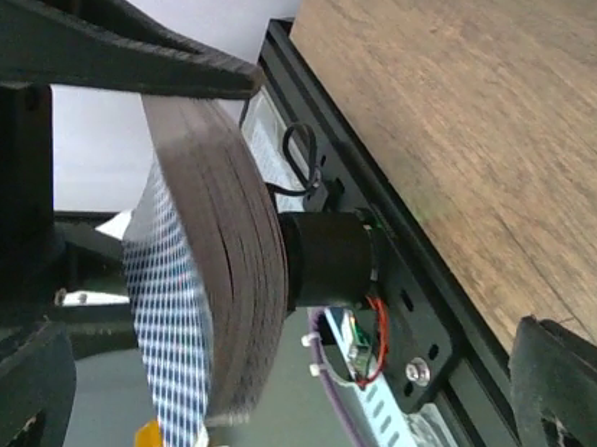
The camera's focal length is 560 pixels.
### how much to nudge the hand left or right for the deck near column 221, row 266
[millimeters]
Around 12 mm left.

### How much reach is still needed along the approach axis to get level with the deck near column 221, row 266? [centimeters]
Roughly 0.8 cm ahead of the tips.

